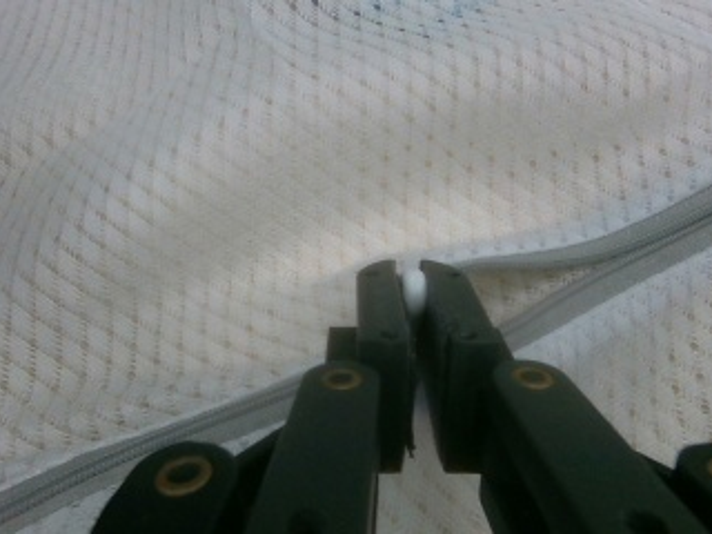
the point at <190, 214> camera range: 0.14m
depth to the zipper at pixel <650, 236>: 0.13m
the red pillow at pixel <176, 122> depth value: Not in view
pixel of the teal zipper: Not in view
